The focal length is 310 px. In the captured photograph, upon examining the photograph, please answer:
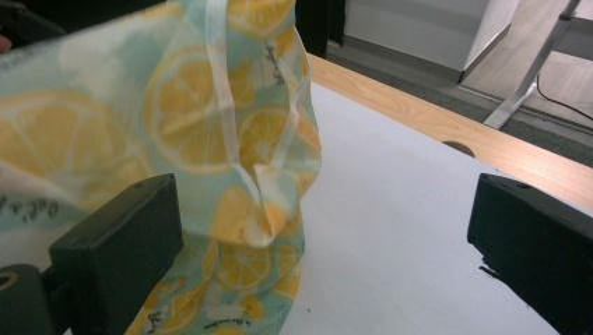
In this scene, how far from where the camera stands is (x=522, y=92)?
1.403 meters

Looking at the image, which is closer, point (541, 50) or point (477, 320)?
point (477, 320)

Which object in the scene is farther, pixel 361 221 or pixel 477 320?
pixel 361 221

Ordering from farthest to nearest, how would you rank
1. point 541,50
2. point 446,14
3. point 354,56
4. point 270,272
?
point 354,56
point 446,14
point 541,50
point 270,272

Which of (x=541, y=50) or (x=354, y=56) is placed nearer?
(x=541, y=50)

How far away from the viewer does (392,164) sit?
1.191 feet

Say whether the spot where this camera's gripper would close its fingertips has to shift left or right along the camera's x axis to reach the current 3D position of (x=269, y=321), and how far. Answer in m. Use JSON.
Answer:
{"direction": "left", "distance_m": 0.030}

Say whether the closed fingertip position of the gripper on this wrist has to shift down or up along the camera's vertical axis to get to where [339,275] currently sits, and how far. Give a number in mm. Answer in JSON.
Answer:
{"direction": "down", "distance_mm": 91}

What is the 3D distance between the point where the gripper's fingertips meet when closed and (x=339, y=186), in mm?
235

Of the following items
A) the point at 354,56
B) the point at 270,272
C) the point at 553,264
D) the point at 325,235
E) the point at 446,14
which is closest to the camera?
the point at 553,264

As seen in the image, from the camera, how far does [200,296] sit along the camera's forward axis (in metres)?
0.209

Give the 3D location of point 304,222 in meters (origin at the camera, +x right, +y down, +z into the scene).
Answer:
(0.008, 0.057, 0.313)

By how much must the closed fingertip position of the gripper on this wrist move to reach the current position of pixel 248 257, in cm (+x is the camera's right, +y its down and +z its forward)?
(-4.6, 6.3, 12.2)

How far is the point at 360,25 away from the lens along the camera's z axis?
1780 mm

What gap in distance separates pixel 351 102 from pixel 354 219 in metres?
0.199

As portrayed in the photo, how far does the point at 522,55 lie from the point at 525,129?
2.349 feet

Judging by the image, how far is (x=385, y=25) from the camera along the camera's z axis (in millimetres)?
1671

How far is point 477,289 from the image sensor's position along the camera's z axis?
263 millimetres

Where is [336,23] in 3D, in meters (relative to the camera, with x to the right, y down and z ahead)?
(0.249, -0.893, 1.869)

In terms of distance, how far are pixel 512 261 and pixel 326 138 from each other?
0.323 meters

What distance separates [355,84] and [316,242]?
0.321 metres

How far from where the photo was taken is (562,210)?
0.070 meters

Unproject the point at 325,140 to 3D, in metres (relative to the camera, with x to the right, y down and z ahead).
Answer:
(0.037, -0.035, 0.392)

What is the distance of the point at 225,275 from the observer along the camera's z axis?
224 mm

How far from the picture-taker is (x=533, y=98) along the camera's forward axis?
1450 mm

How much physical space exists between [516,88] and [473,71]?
27.0 cm

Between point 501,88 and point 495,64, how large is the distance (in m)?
0.242
